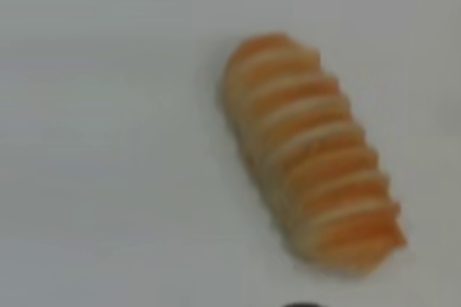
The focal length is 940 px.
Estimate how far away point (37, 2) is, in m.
0.591
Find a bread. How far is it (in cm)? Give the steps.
Position in the image: (312, 150)
Edge pixels: (246, 40), (371, 270)
Apparent span = √((371 − 246)² + (270 − 40)²) = 262 px
True span ≈ 14.7 cm
Depth = focal length × true span / apparent span = 940 × 14.7 / 262 = 52.7 cm
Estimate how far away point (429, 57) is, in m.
0.579
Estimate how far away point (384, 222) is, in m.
0.492
